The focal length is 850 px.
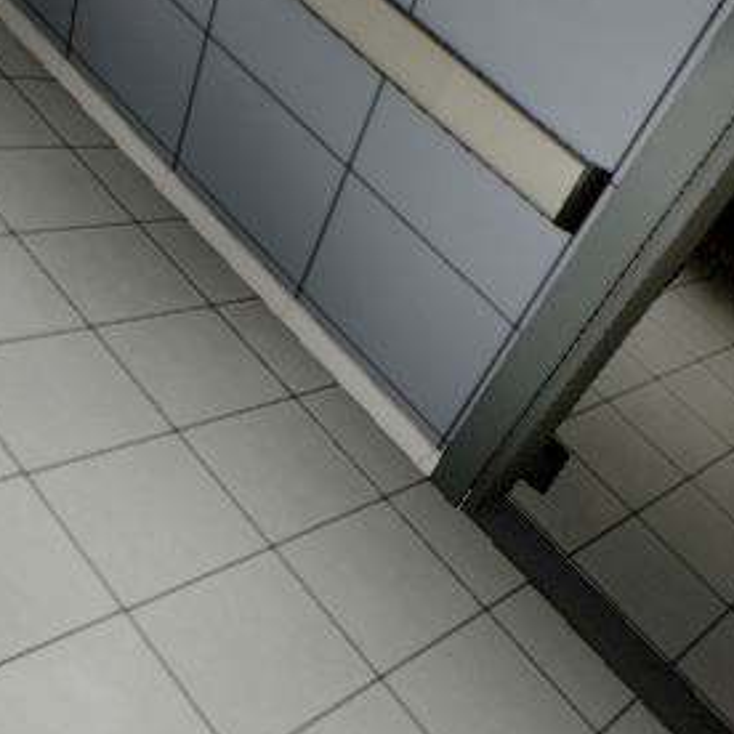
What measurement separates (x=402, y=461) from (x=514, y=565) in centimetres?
53

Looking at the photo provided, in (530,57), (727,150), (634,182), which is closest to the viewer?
(727,150)

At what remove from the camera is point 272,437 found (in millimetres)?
2815

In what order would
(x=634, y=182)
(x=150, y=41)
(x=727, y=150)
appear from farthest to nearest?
1. (x=150, y=41)
2. (x=634, y=182)
3. (x=727, y=150)

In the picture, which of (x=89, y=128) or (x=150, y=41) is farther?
(x=89, y=128)

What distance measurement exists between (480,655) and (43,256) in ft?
6.57

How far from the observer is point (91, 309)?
116 inches

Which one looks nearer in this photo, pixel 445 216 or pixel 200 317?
pixel 445 216

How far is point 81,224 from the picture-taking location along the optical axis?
330 cm

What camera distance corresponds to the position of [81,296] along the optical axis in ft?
9.78

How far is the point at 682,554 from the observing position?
10.6 ft

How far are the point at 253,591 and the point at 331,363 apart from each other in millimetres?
1118

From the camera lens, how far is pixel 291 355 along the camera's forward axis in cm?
320

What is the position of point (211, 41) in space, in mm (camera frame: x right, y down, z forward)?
(-560, -1122, 3355)

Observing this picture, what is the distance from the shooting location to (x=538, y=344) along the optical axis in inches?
101

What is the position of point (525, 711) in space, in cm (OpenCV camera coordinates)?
(46, 101, 233)

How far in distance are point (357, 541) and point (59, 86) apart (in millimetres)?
2593

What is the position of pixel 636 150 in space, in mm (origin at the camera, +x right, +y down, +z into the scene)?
(689, -523, 2322)

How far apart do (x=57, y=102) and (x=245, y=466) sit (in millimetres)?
2098

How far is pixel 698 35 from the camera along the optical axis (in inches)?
86.1

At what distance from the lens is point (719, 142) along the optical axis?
2171 millimetres

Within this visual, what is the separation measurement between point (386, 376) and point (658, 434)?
1494 mm

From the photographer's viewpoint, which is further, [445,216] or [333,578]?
[445,216]
